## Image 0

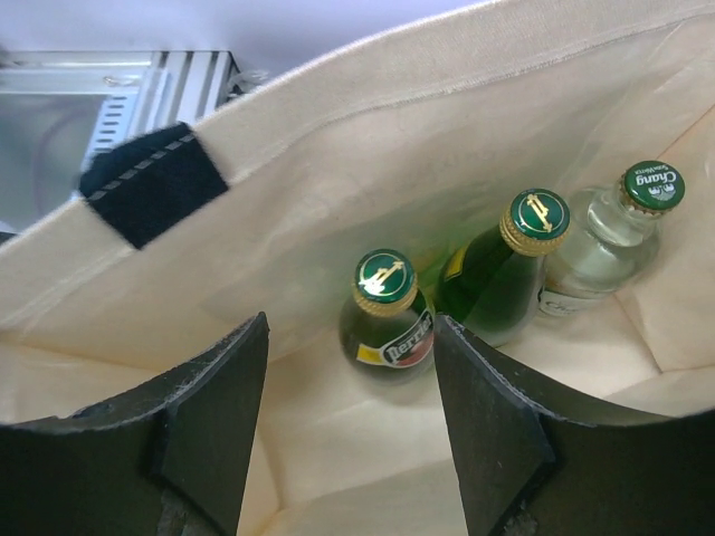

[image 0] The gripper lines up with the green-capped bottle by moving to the right.
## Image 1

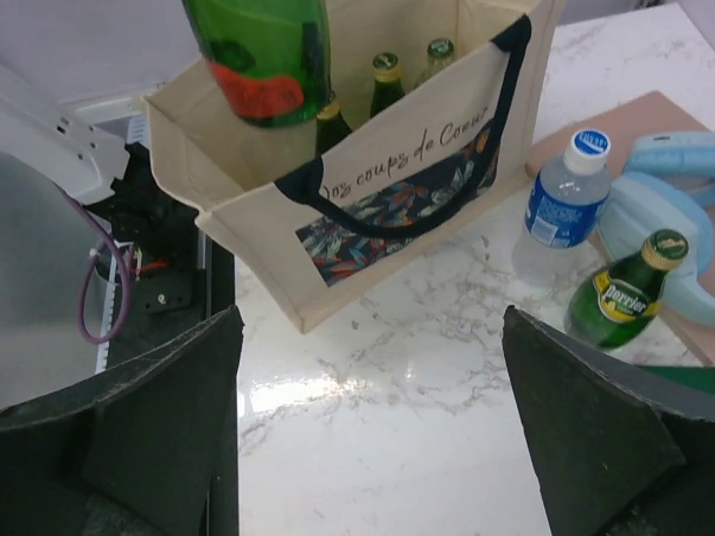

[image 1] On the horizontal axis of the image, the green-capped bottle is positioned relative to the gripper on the right.
